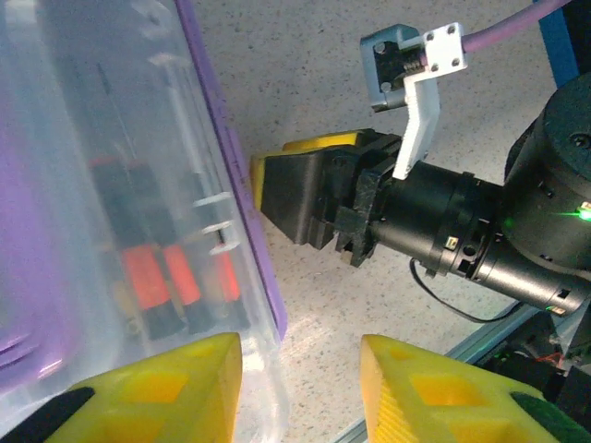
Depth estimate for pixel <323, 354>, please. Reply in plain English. The depth of pixel <323, 354> is 33.0 cm.
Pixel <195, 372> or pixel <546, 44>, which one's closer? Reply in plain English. Comparing how far pixel <546, 44> and pixel <195, 372> are from the camera, the nearer is pixel <195, 372>.
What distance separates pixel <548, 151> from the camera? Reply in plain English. Looking through the camera, pixel <548, 151> is about 12.3 cm away.
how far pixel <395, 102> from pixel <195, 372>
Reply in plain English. The distance separating pixel <395, 102> and pixel <195, 372> is roughly 16.0 cm.
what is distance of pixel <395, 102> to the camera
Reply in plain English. The depth of pixel <395, 102> is 18.2 cm.
